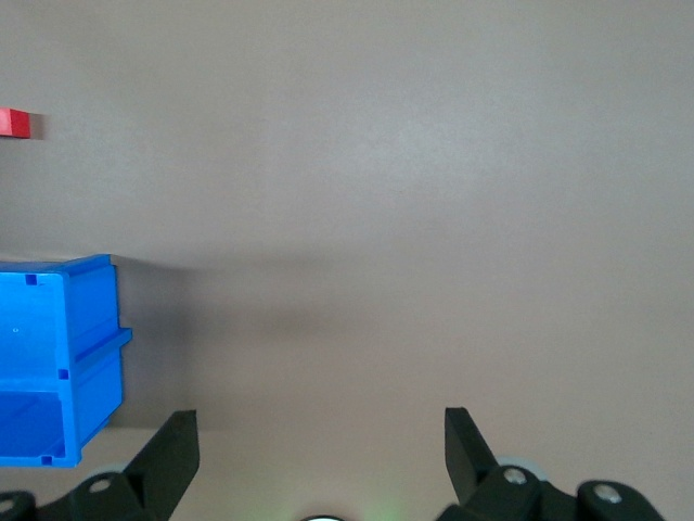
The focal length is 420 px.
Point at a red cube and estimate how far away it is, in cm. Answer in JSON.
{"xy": [17, 118], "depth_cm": 57.1}
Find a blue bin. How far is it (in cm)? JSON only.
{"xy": [63, 339], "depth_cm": 48.8}
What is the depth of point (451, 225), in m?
0.622
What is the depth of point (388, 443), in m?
0.680
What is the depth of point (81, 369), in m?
0.525
